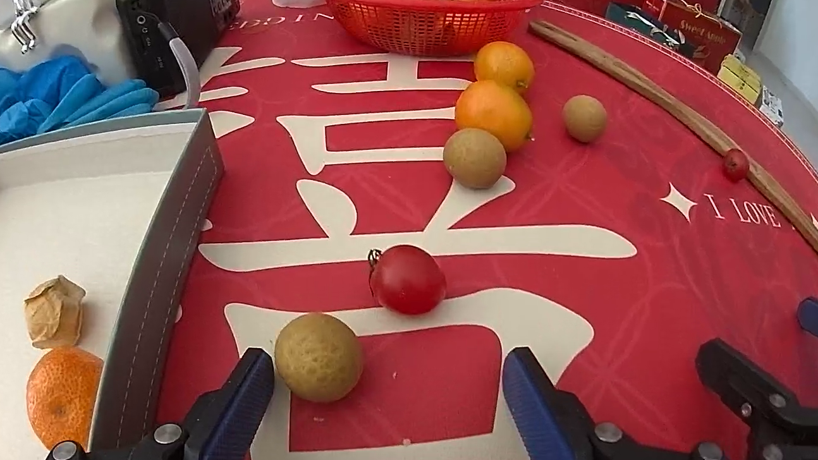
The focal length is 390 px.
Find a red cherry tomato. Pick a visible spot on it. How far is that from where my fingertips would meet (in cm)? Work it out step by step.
Where the fingertips would meet: at (385, 356), depth ≈ 13.1 cm
Red cherry tomato: at (408, 281), depth ≈ 11.8 cm
Ahead = object depth - fingertip depth = 11.8 - 13.1 = -1.3 cm
Right of the fingertips ≈ 0.7 cm
Down from the fingertips ≈ -2.7 cm
Distance = √(ahead² + right² + down²) = √((-1.3)² + 0.7² + (-2.7)²) = 3.1 cm
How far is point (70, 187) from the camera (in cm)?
16.5
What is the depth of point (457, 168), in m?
0.154
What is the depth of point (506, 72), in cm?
18.5
